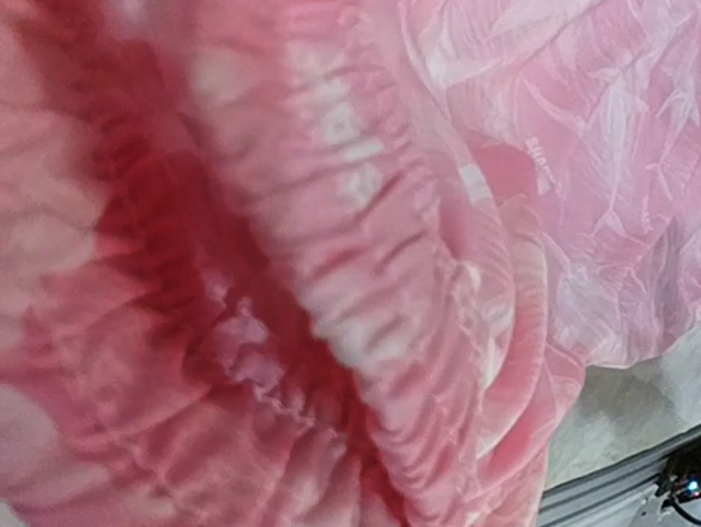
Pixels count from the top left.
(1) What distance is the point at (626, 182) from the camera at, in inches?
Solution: 10.9 in
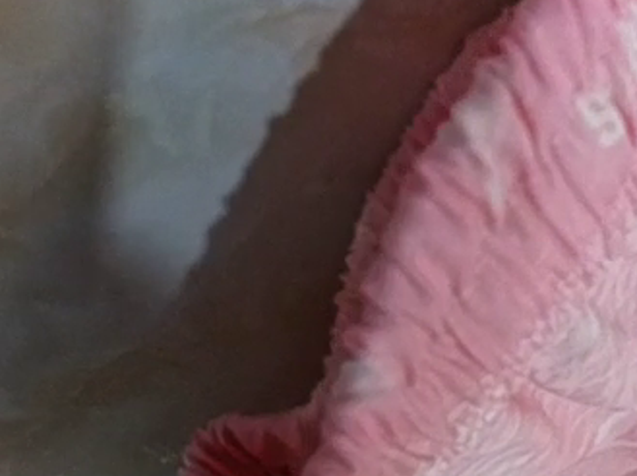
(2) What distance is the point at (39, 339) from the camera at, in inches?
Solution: 3.1 in
